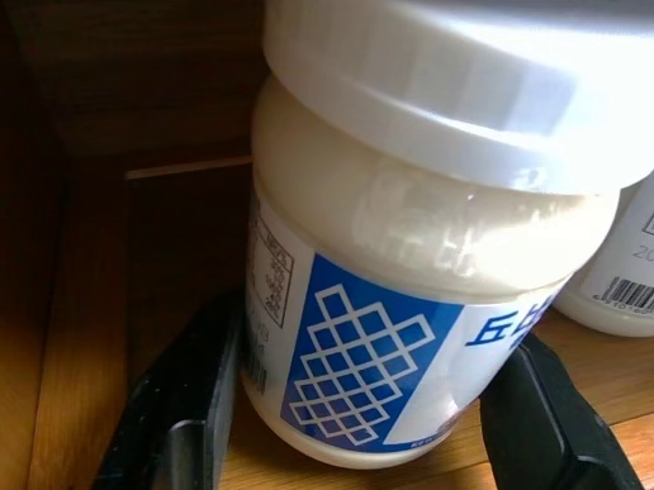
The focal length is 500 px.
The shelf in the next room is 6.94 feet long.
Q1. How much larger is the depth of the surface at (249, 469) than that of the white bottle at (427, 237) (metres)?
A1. About 0.050 m

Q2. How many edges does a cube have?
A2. Twelve edges

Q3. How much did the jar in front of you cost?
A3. I can't tell the jar's price from this picture.

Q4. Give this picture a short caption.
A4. Gripper around a white-lidded jar

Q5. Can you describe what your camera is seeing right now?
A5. A jar with a white lid and a blue and white label sits between two black gripper fingers on a wooden surface, with part of another container to its right.

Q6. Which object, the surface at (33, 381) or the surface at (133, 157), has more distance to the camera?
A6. The surface at (133, 157)

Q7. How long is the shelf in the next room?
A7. The shelf in the next room is 6.94 feet long.

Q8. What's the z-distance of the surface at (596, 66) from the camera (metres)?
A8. About 0.051 m

